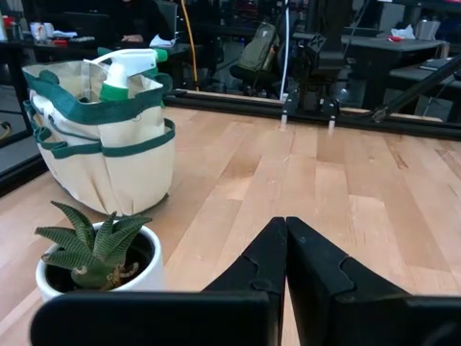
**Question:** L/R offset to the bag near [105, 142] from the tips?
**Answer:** 14.4 centimetres to the left

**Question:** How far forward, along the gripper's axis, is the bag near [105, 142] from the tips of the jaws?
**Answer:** 17.3 centimetres

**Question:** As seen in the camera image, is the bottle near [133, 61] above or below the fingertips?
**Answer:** above

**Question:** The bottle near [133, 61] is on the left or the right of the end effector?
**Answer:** left

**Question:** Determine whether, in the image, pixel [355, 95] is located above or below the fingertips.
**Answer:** above

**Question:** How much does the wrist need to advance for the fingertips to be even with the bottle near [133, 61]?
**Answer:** 22.2 centimetres

